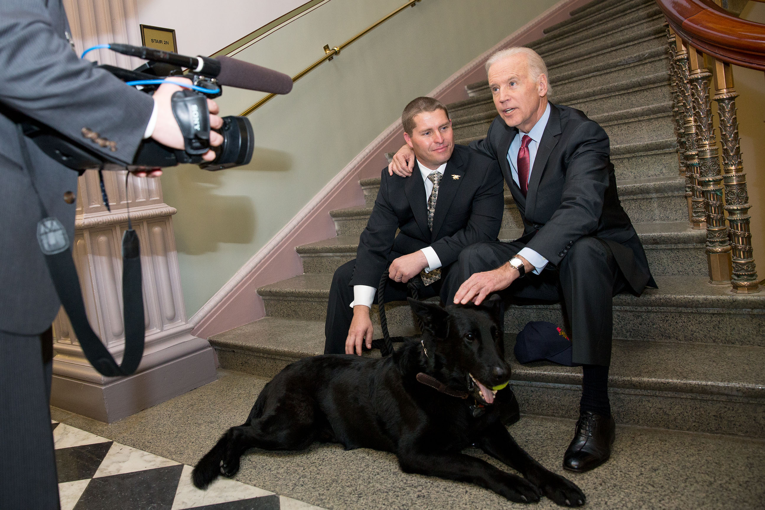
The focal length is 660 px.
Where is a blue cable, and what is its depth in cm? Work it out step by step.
Pixel: (174, 83)
Edges: (125, 82), (219, 90)
Size in pixels = √((219 − 125)² + (90 − 82)²) = 94 px
True size ≈ 16.2 cm
Distance = focal length × true size / size in pixels = 660 × 16.2 / 94 = 113.7 cm
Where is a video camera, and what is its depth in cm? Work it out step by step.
Pixel: (181, 109)
Edges: (34, 141), (291, 84)
Size in pixels = √((291 − 34)² + (141 − 84)²) = 263 px
True size ≈ 45.6 cm
Distance = focal length × true size / size in pixels = 660 × 45.6 / 263 = 114.4 cm
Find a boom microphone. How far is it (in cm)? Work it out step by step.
Pixel: (216, 69)
Edges: (109, 44), (291, 86)
Size in pixels = √((291 − 109)² + (86 − 44)²) = 187 px
True size ≈ 34.5 cm
Distance = focal length × true size / size in pixels = 660 × 34.5 / 187 = 121.8 cm
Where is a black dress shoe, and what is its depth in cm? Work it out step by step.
Pixel: (590, 443)
Edges: (574, 470), (605, 417)
Size in pixels = √((605 − 574)² + (470 − 417)²) = 61 px
True size ≈ 16.1 cm
Distance = focal length × true size / size in pixels = 660 × 16.1 / 61 = 174.2 cm
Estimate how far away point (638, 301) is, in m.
2.075
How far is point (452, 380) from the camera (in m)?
1.731
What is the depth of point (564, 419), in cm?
201.4
